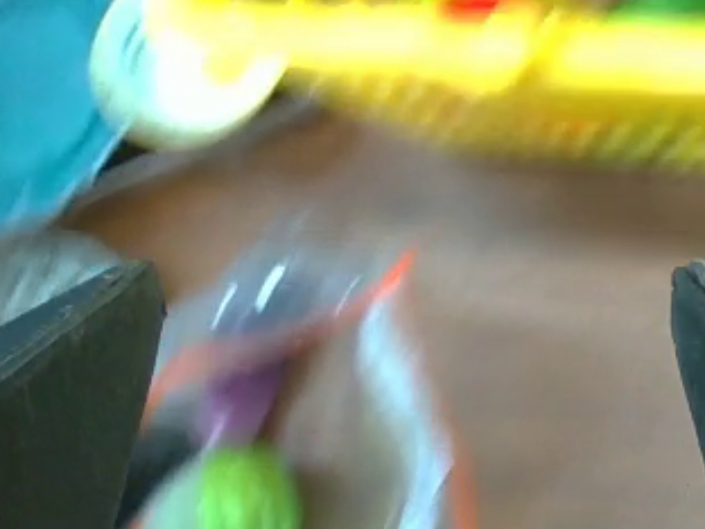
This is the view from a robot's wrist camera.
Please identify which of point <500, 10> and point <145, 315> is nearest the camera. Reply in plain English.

Of point <500, 10> and point <145, 315>, the lower depth value goes to point <145, 315>.

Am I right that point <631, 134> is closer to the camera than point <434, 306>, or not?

yes

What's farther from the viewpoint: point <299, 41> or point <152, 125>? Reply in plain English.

Seen from the camera, of point <299, 41> and point <152, 125> the further one is point <152, 125>.

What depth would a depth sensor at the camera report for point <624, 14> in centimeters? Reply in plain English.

The camera sees point <624, 14> at a depth of 43.7 centimeters.

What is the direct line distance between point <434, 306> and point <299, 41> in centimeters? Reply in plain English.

The real-world distance between point <434, 306> and point <299, 41> is approximately 25.0 centimeters.

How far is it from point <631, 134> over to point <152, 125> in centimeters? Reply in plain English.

The segment joining point <631, 134> and point <152, 125> has a length of 27.6 centimeters.

